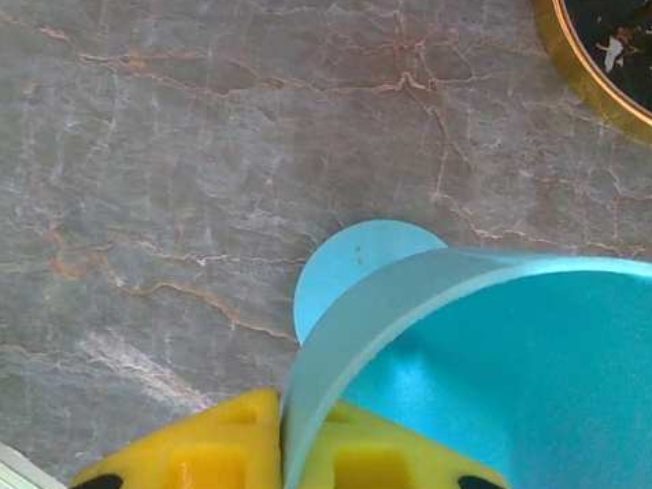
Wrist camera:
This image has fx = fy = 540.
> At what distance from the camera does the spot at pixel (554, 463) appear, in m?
Roughly 0.121 meters.
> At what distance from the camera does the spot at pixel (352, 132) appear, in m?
Roughly 0.238 meters.
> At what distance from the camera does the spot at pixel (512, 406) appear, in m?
Roughly 0.126 meters.
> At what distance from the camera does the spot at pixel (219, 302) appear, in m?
Roughly 0.241 meters.
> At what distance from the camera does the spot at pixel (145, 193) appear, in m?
Roughly 0.240 meters.
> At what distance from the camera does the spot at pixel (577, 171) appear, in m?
Roughly 0.237 meters.
